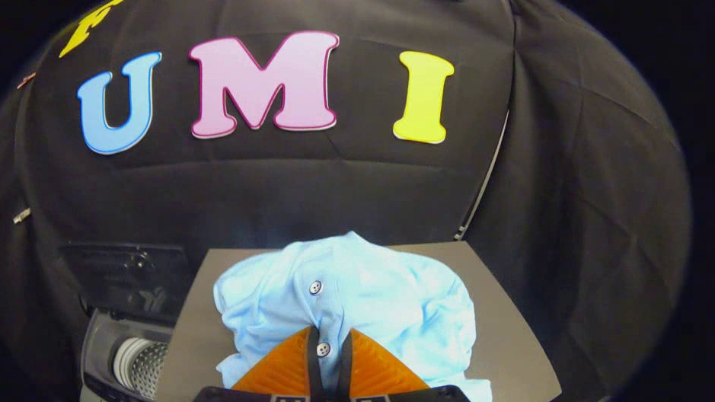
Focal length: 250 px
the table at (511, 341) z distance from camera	19 cm
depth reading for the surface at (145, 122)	43 cm
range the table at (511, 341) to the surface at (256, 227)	66 cm
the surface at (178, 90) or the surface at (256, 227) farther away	the surface at (256, 227)
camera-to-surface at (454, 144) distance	67 cm
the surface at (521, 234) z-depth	68 cm
